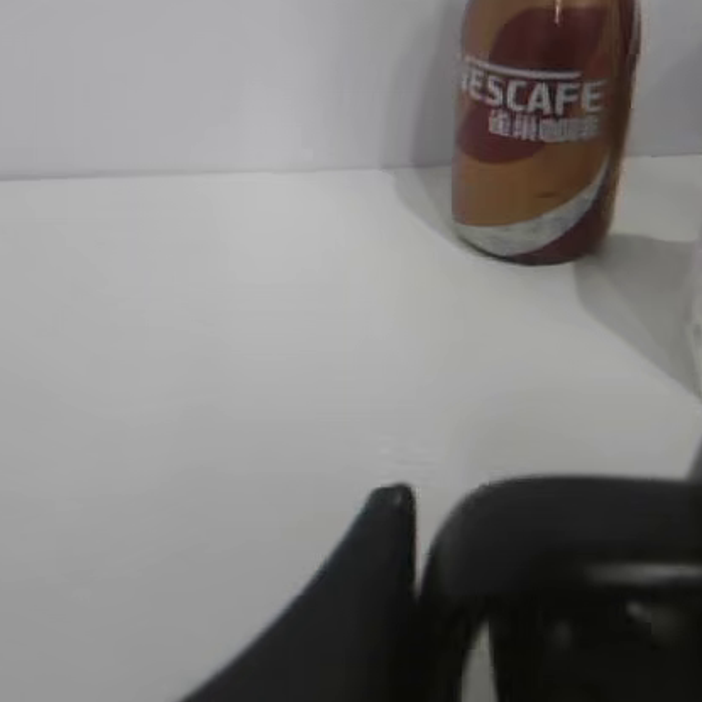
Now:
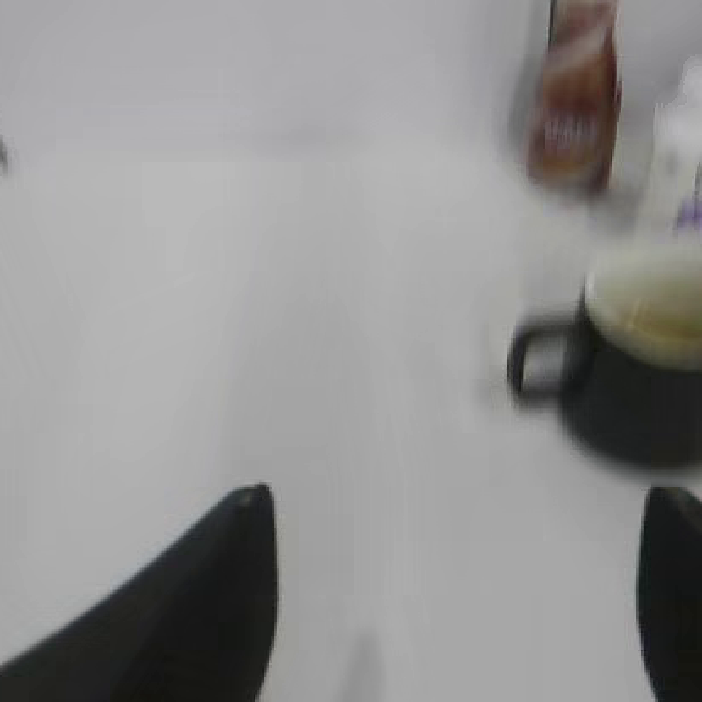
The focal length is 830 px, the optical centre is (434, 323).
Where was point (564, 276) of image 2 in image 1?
[550, 422]
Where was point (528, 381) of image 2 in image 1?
out of view
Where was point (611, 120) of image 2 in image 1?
[622, 93]
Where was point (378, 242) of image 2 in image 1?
[107, 353]
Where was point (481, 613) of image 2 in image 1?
out of view
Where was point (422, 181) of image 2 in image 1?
[238, 239]
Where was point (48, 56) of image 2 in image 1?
out of view
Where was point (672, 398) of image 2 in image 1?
out of view
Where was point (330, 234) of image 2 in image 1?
out of view
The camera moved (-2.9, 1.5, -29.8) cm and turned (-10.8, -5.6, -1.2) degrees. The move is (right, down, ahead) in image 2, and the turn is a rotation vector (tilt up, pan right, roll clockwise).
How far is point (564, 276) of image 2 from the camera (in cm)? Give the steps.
In image 1: (550, 422)
Lens distortion: small
Without the rotation = (550, 422) rotated by (10.8, 5.6, 1.2) degrees = (633, 269)
Shift in x = 633 - 564 = 69 px
Pixels from centre = 633 - 434 = 199 px
Depth = (focal length * move right - pixels from centre * move ahead) / shift = (830 * (-2.9) - 199 * (-29.8)) / 69 = (-2407 - (-5930.2)) / 69 = 3523.2 / 69 = 51.1 cm
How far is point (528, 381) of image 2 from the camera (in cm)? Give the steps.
In image 1: out of view, so can't triangulate
Depth ~ 43.3 cm
